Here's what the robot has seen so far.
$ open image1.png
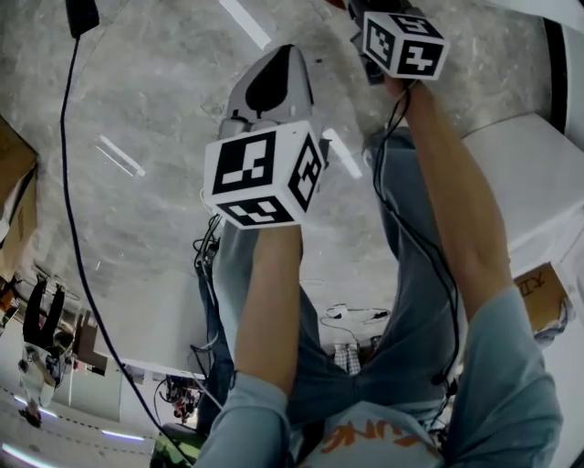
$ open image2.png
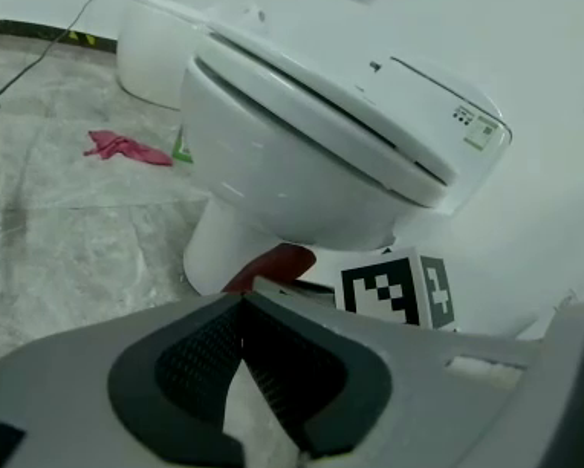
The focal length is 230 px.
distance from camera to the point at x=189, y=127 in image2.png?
About 7.3 in.
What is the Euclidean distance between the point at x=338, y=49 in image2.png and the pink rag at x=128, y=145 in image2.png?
About 38.7 in.
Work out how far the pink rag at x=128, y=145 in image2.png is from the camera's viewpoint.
About 21.8 in.
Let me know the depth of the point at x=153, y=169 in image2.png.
About 23.2 in.
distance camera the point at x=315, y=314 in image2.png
About 3.9 in.
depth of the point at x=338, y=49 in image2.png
About 33.5 in.
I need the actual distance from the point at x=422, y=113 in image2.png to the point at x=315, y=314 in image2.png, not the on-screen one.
About 23.7 in.
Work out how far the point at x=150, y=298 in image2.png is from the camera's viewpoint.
About 15.5 in.
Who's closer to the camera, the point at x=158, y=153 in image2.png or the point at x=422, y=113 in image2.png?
The point at x=422, y=113 in image2.png.
